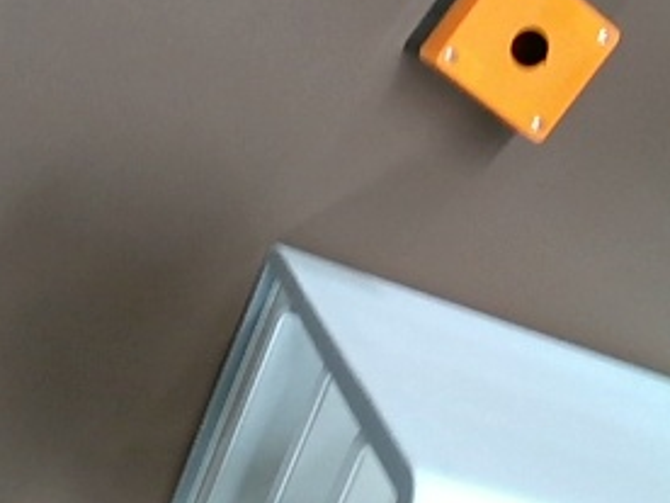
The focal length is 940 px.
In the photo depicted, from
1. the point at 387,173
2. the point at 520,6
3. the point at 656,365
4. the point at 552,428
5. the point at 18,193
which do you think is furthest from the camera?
the point at 656,365

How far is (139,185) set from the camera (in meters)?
0.54

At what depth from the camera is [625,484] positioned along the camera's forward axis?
0.40 meters

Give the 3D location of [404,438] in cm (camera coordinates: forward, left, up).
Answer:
(34.0, -2.4, -6.6)

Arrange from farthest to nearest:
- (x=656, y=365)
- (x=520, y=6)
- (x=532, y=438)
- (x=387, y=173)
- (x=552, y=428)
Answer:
(x=656, y=365) > (x=387, y=173) > (x=520, y=6) > (x=552, y=428) > (x=532, y=438)

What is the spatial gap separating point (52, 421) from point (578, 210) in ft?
1.16

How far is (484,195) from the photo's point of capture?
58.5 centimetres

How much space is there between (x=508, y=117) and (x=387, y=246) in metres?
0.12

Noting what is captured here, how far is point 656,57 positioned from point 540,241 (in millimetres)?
134

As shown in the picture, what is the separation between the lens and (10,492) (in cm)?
58.5

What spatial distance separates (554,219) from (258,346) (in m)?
0.20

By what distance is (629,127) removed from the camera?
1.936ft

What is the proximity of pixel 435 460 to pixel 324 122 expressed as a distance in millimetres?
265

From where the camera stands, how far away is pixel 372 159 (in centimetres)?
56.2

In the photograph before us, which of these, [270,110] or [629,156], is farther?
[629,156]

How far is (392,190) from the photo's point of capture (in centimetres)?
57.2

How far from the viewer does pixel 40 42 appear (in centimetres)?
50.1

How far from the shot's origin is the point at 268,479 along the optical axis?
46.8cm

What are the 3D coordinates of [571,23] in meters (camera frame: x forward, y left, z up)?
(0.497, -0.125, 0.121)

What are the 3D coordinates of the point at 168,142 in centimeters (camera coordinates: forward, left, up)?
(53.4, 9.6, 6.3)

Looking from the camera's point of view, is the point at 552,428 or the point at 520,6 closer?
the point at 552,428

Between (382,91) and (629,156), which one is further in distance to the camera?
(629,156)

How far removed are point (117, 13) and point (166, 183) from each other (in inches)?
3.95
